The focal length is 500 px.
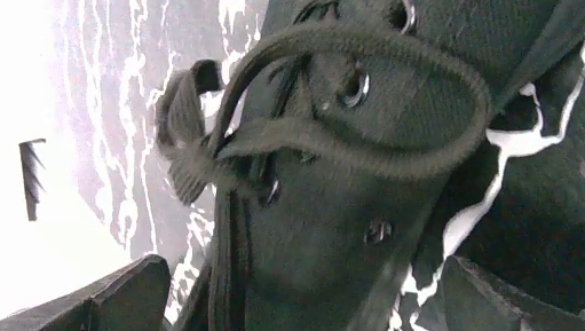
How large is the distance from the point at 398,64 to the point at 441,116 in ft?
0.042

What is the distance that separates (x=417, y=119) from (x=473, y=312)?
0.167 feet

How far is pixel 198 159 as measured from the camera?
0.380 ft

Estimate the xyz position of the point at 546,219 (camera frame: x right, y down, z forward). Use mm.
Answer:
(68, 14, 128)

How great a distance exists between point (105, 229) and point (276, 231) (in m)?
0.302

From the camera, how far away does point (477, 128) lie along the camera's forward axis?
87 mm

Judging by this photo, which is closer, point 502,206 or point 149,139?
point 502,206

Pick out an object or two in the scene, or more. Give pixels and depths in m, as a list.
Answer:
- little knot (184, 152): 0.119 m

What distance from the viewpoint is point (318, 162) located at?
11.0cm

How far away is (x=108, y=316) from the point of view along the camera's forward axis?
4.21 inches

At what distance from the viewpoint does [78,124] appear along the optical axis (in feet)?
1.266

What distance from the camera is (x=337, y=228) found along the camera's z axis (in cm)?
11.4

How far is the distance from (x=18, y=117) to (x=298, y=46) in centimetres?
45.1

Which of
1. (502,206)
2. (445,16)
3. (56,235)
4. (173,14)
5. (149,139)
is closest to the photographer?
(445,16)

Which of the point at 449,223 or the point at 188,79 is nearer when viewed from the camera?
the point at 188,79

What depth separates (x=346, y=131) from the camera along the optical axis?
10.3 cm

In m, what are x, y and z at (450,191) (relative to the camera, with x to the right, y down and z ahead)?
(0.049, 0.008, 0.149)

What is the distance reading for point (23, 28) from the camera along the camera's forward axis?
43.7cm
